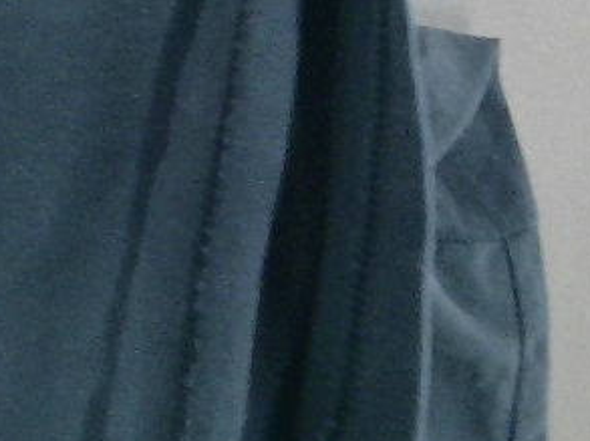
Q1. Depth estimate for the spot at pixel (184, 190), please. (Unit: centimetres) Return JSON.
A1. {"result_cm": 19}

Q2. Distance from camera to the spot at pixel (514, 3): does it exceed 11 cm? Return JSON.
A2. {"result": true}

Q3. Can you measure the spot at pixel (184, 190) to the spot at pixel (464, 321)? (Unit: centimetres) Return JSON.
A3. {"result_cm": 8}

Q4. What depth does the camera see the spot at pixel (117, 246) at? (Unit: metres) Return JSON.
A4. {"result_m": 0.19}

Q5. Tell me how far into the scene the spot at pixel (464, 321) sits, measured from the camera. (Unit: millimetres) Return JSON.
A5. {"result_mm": 227}

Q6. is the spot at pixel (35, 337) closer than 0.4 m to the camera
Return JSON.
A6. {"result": true}

